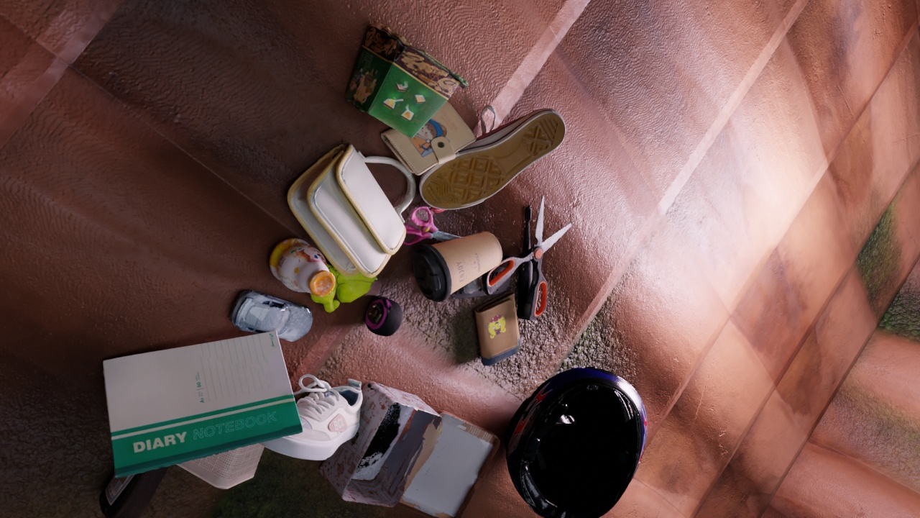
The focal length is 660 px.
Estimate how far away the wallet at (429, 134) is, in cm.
94.1
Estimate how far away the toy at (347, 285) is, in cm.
95.3
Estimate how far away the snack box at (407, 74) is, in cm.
86.8
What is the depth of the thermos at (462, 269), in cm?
103.2
